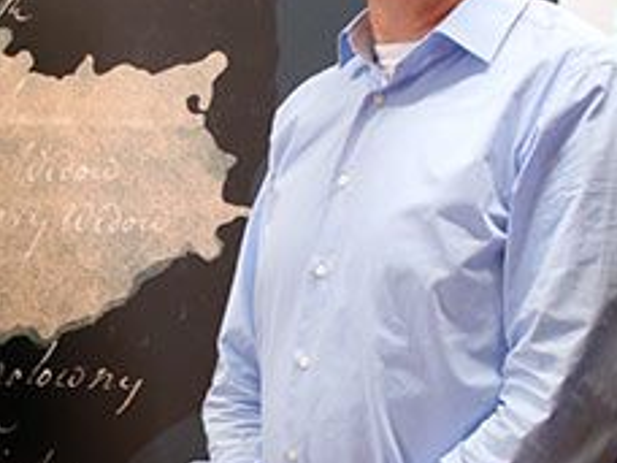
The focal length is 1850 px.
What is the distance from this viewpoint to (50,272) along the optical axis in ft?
9.72

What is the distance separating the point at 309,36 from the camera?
2842 mm

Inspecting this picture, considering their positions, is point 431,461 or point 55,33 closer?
point 431,461

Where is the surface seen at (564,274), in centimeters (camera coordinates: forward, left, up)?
(206, -28, -5)

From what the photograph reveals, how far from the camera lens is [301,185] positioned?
2370mm

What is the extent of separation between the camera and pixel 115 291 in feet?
9.62

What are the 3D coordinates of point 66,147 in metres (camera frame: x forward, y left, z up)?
(2.96, 0.39, 0.14)

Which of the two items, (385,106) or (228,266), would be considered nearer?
(385,106)

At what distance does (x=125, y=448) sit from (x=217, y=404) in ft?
1.61

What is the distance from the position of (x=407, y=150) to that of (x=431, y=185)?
0.07 meters

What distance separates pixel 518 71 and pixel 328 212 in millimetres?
285

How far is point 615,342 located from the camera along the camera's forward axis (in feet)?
6.76

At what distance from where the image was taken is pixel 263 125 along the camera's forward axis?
2.85 metres

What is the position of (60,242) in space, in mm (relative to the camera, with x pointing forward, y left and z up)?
(2954, 398, -18)

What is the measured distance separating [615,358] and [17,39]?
51.3 inches

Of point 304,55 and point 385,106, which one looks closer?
point 385,106

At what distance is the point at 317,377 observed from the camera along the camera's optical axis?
86.9 inches

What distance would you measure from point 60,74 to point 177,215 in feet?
1.00

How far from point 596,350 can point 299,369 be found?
0.38 meters

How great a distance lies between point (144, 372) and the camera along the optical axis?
115 inches

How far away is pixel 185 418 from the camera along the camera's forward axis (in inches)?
114
